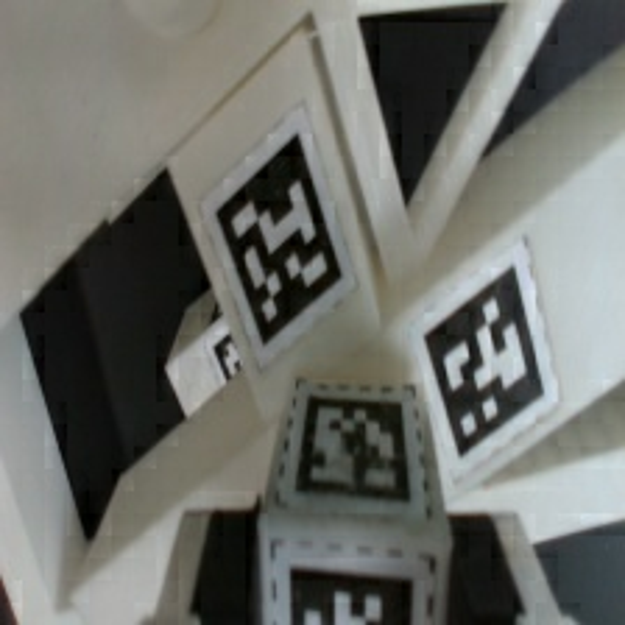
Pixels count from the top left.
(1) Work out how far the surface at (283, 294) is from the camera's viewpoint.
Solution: 9.7 centimeters
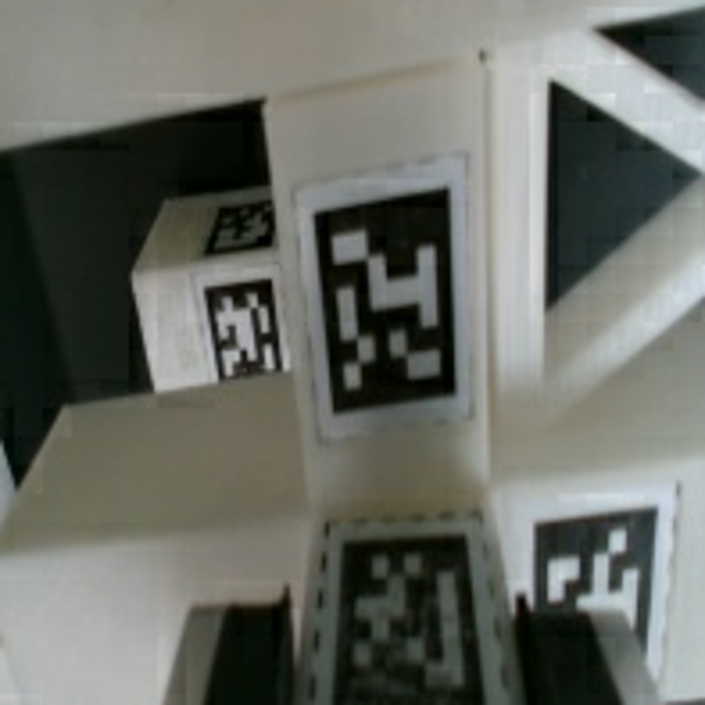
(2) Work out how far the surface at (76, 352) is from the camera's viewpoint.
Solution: 21.2 centimeters
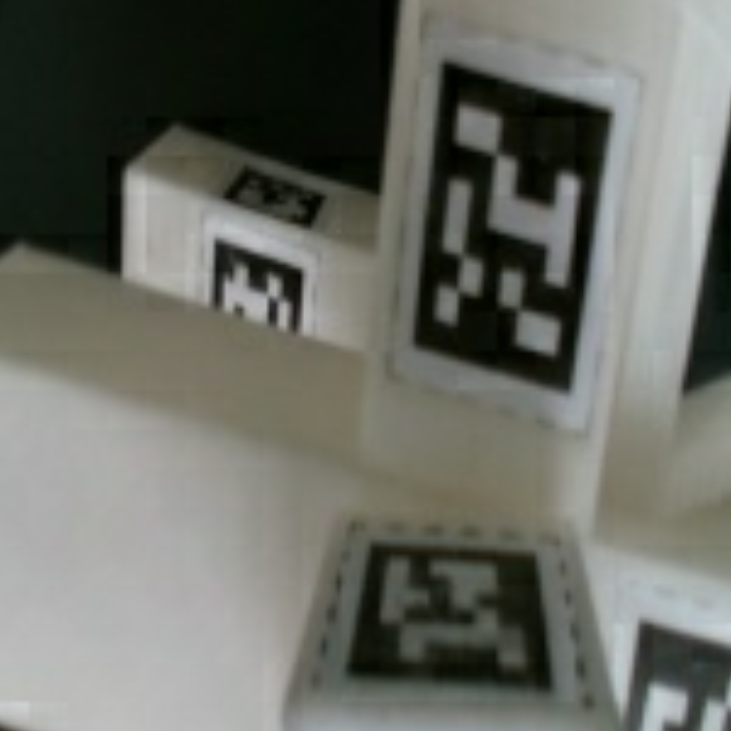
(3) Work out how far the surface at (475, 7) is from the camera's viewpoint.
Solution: 8.9 centimeters
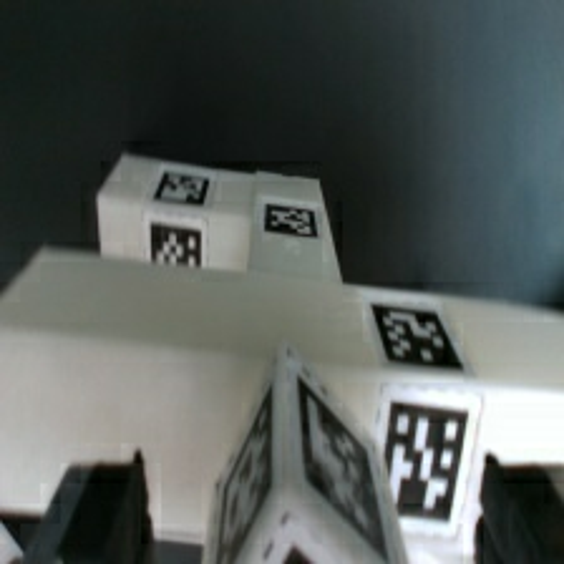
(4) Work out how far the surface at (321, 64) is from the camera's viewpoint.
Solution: 18.0 centimeters
